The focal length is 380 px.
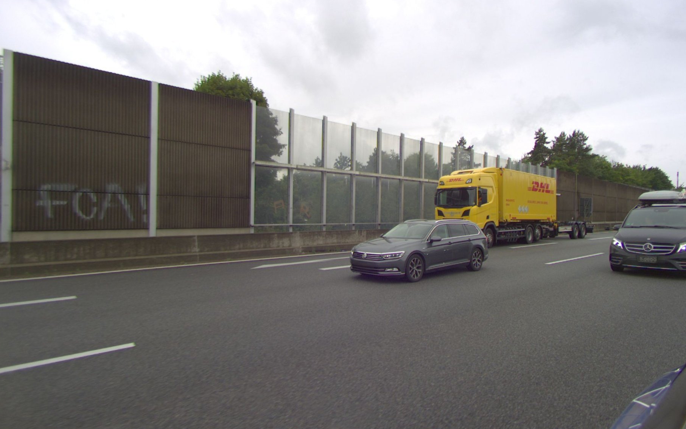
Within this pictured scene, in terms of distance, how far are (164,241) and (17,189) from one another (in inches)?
172

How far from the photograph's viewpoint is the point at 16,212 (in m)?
11.4

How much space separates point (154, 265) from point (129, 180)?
3.25 meters

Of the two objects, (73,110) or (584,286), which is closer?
(584,286)

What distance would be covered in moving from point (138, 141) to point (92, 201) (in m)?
2.49

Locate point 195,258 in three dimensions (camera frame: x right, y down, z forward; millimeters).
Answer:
(-5171, 1476, 13163)

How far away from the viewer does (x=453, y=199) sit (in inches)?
799

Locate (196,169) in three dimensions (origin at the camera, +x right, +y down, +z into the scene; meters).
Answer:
(-5.77, -1.69, 14.78)

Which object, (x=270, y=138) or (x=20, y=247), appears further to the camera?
(x=270, y=138)

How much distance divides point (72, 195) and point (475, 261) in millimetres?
12730

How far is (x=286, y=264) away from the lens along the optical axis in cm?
1191

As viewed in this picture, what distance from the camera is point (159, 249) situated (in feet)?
41.1

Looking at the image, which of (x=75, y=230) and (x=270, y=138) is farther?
(x=270, y=138)

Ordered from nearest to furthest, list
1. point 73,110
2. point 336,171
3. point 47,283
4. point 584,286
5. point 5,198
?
1. point 584,286
2. point 47,283
3. point 5,198
4. point 73,110
5. point 336,171

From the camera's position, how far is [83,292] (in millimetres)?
7715

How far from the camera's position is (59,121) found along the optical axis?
12.0 metres

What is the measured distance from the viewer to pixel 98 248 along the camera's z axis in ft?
37.5

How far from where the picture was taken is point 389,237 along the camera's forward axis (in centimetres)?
995

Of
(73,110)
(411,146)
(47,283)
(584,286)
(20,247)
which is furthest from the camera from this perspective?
(411,146)

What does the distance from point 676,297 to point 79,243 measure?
1460cm

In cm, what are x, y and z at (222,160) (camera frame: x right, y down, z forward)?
(-496, -215, 1548)

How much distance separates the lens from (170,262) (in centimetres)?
1262

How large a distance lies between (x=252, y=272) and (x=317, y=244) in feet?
19.8
